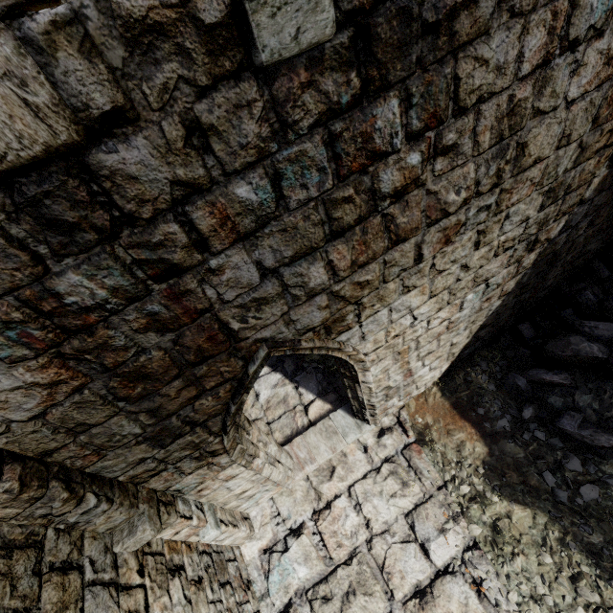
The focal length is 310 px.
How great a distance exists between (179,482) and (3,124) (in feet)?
12.5

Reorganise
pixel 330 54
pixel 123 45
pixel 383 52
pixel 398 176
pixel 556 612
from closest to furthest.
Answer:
pixel 123 45
pixel 330 54
pixel 383 52
pixel 398 176
pixel 556 612

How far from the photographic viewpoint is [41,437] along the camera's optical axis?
2291mm

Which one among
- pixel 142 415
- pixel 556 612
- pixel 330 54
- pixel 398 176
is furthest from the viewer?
pixel 556 612

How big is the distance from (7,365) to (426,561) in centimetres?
602

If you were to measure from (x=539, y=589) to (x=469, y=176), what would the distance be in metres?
5.75

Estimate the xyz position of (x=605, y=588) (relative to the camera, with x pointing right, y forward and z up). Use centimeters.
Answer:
(409, 419, -386)

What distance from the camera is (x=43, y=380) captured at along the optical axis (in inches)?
79.0

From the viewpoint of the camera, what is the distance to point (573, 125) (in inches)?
113

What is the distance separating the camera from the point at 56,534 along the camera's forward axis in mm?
2582

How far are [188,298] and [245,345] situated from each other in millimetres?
743

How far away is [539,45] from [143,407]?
4.11 m

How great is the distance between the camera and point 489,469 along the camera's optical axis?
5.28 m

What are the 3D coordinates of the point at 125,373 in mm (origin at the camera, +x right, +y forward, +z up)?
(-1346, 2285, -496)

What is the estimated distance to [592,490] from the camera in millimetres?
4727

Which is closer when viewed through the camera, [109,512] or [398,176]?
[398,176]

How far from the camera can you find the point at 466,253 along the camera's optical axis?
3.53 meters

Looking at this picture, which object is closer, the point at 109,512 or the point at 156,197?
the point at 156,197

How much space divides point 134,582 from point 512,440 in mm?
5868

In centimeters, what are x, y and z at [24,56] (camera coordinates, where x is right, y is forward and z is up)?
(-100, 109, 89)

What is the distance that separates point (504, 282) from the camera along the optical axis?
4.60 meters

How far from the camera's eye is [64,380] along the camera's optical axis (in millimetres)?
2082

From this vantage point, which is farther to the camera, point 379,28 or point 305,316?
point 305,316
